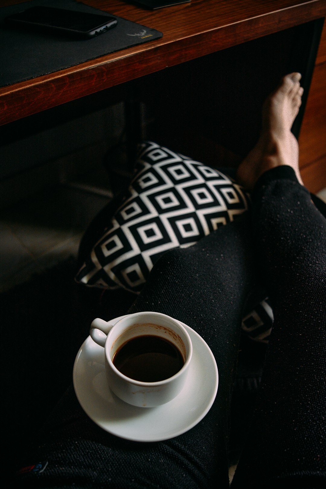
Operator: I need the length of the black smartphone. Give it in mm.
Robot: roughly 168 mm
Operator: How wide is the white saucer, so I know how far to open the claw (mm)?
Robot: roughly 147 mm
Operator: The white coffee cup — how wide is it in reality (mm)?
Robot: roughly 98 mm
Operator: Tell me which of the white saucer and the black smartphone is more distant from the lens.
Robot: the black smartphone
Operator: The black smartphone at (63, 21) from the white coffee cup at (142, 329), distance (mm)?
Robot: roughly 500 mm
